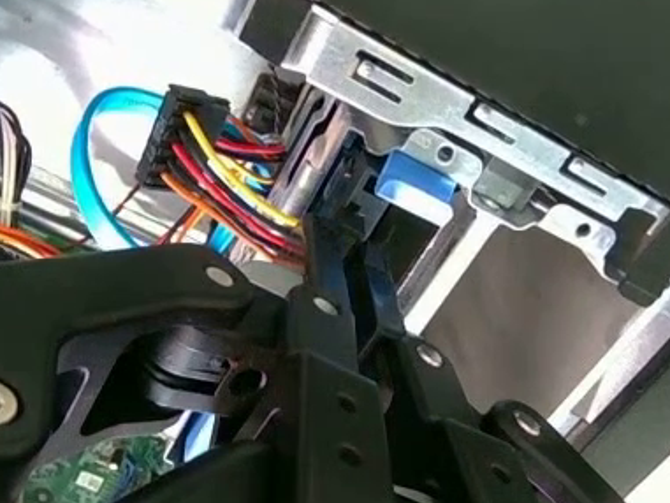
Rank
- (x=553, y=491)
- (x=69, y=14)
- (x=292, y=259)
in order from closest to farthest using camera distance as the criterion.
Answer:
1. (x=553, y=491)
2. (x=292, y=259)
3. (x=69, y=14)

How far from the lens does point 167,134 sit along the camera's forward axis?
0.520ft

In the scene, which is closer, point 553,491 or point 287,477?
point 287,477

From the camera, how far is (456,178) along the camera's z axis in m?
0.151

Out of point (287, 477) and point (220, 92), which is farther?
point (220, 92)

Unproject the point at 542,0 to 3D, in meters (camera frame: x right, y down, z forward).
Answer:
(0.034, -0.042, 0.123)

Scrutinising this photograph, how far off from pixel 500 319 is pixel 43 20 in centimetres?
21.8

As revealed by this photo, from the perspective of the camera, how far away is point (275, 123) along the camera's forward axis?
25.4 centimetres

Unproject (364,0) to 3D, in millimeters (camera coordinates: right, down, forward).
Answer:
(5, -42, 121)

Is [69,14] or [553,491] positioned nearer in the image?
[553,491]

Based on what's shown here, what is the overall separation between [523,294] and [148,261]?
17.7cm

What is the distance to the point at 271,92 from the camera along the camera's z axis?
27.0cm

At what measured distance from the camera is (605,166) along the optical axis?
0.455 ft

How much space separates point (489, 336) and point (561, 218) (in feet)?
0.380

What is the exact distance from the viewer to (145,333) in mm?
98

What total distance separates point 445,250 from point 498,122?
0.038m

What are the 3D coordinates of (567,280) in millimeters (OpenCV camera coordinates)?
(73, 10, 225)

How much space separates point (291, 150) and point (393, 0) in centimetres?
7.9

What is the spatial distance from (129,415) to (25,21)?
232 mm

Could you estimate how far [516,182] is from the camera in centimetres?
15.2

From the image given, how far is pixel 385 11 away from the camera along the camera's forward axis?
122 mm

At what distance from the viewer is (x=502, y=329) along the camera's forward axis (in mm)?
257

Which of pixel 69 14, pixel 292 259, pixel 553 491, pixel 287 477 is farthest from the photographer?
pixel 69 14
